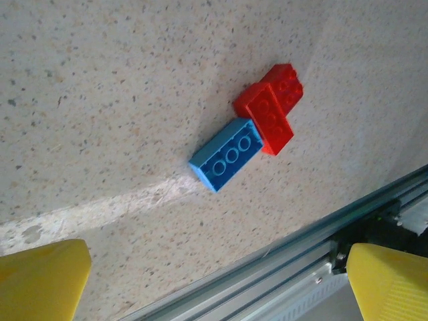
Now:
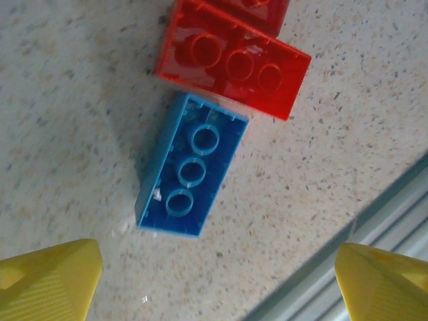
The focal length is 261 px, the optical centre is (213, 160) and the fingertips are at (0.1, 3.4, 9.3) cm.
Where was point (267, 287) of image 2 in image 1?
[211, 268]
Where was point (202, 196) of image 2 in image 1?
[229, 170]
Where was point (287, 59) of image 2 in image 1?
[285, 130]
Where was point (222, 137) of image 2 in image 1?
[250, 147]
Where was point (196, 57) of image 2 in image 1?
[258, 108]
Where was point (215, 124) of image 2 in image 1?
[250, 139]
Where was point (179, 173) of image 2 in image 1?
[227, 152]
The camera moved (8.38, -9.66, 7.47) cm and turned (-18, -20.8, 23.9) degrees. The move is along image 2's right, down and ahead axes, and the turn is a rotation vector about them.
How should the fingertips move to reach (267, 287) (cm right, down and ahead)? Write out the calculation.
Match in image 1: (211, 268)
Lens distortion: small
With the camera's turn undone = (211, 268) rotated by (18, 20.8, -23.9) degrees = (333, 159)
Shift in y = 159 - 287 = -128 px
Pixels from centre = 159 - 160 = -1 px
Depth = (focal length * move down - pixels from centre * move ahead) / shift = (261 * (-9.66) - (-1) * 7.47) / (-128) = (-2521.26 - (-7.47)) / (-128) = -2513.79 / (-128) = 19.6 cm
Right of the camera ~ 4.1 cm
Down from the camera ~ 9.7 cm
Offset = (right, down, depth) - fingertips = (4.1, 9.7, 19.6) - (0.1, 3.4, 9.3) = (4.0, 6.3, 10.3) cm
Between the fingers? no
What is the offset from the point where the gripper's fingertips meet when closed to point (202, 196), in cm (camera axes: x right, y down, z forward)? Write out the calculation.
Match in image 1: (229, 170)
Lens distortion: small
With the camera's turn undone = (229, 170) rotated by (18, 20.8, -23.9) degrees = (316, 54)
Shift in y = 54 - 196 = -142 px
Pixels from centre = 54 - 160 = -106 px
Depth = (focal length * move down - pixels from centre * move ahead) / shift = (261 * (-9.66) - (-106) * 7.47) / (-142) = (-2521.26 - (-791.82)) / (-142) = -1729.44 / (-142) = 12.2 cm
Right of the camera = (x - centre x) * depth / focal length = (202 - 213) * 12.2 / 261 = -0.5 cm
Down from the camera = (y - centre y) * depth / focal length = (196 - 160) * 12.2 / 261 = 1.7 cm
Offset = (right, down, depth) - fingertips = (-0.5, 1.7, 12.2) - (0.1, 3.4, 9.3) = (-0.6, -1.7, 2.9) cm
Between the fingers? no
